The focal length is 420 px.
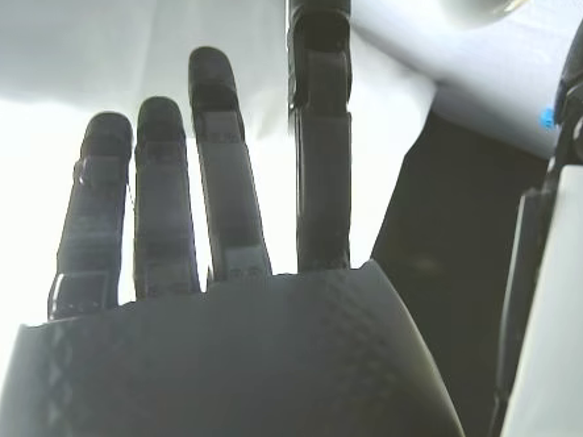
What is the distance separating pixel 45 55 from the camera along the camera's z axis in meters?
0.226

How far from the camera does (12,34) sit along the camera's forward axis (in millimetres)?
212

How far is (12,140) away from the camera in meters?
0.231

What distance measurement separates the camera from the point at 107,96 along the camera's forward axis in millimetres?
259

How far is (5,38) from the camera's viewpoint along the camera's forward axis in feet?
0.691

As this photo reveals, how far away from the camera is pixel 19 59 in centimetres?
21.8

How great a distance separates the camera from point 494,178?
2.170ft

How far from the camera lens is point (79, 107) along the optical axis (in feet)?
0.818
